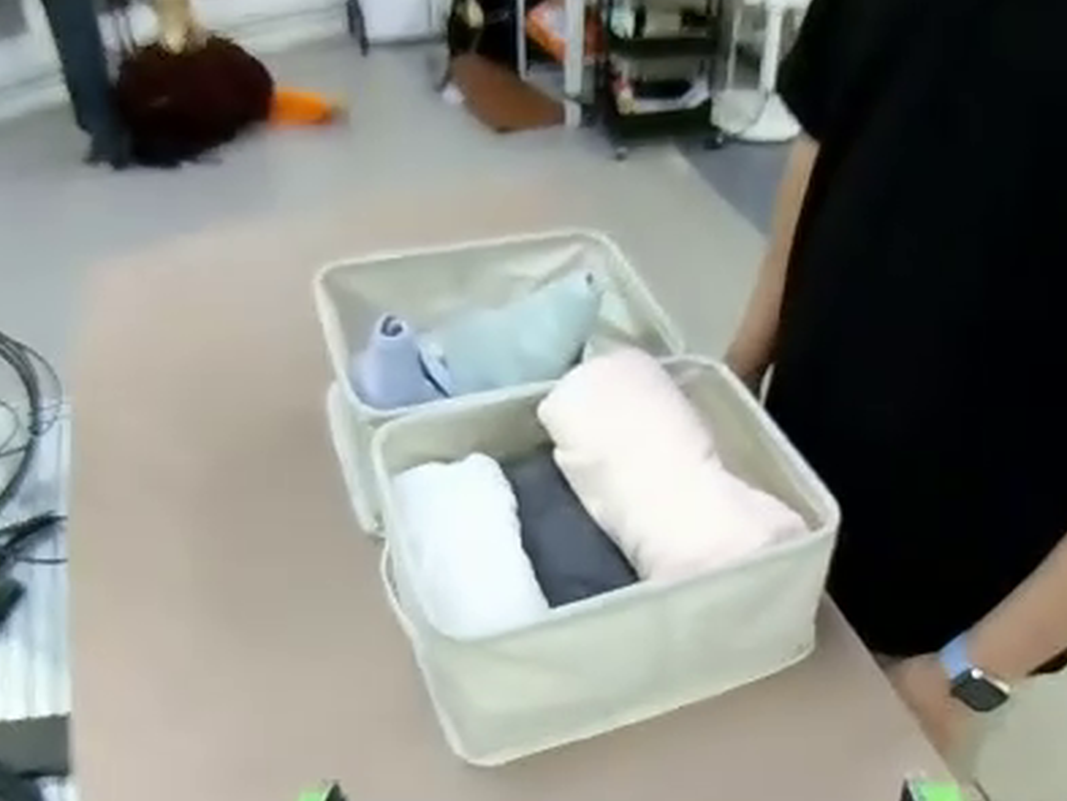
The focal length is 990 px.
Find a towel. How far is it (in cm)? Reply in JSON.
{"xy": [639, 460], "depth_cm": 67.2}
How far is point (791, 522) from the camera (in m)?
0.66
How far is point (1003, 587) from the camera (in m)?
0.75
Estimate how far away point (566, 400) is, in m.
0.71
